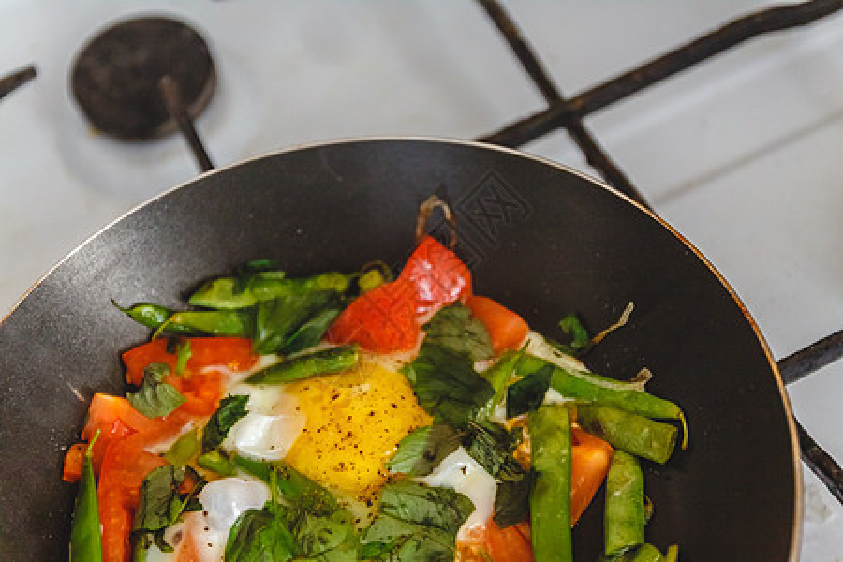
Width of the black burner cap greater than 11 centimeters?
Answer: no
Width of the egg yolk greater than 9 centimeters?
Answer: no
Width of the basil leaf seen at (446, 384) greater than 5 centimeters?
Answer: no
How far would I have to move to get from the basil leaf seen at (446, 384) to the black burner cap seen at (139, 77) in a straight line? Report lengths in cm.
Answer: 18.2
